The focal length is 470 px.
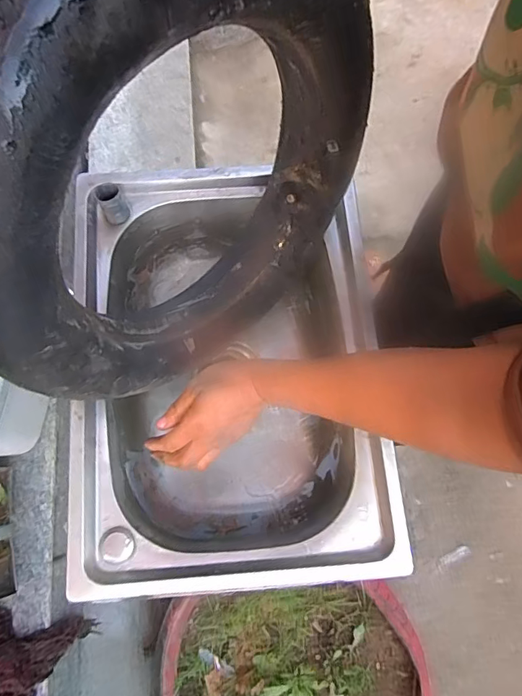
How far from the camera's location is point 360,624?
3.332 feet

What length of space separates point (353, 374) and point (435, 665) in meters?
1.04

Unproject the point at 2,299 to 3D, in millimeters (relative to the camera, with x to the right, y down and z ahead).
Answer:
(-176, -33, 311)

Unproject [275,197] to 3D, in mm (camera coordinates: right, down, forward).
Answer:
(17, -180, 559)

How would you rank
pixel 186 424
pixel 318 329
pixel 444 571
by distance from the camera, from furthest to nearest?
pixel 444 571 > pixel 318 329 > pixel 186 424

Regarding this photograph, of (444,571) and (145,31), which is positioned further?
(444,571)

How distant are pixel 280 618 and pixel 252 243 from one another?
33.05 inches

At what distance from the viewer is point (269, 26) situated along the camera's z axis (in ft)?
1.20

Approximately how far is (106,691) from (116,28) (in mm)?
1232

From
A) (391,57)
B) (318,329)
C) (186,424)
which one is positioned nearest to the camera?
(186,424)

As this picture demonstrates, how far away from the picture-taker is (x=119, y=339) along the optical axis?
0.47m

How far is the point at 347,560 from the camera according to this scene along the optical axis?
0.53 metres

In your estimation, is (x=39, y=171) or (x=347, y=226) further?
(x=347, y=226)

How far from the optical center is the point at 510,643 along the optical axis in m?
1.15

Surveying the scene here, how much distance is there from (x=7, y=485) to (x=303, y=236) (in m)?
0.79

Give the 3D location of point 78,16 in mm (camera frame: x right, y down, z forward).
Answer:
(-97, -176, 243)

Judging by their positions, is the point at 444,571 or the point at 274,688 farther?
the point at 444,571

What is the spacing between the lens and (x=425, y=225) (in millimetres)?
728

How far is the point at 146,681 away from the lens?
1.08m

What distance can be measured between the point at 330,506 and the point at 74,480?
0.30 m

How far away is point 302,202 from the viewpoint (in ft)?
1.78

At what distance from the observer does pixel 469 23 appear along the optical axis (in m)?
1.65

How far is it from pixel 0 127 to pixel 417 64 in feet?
5.68
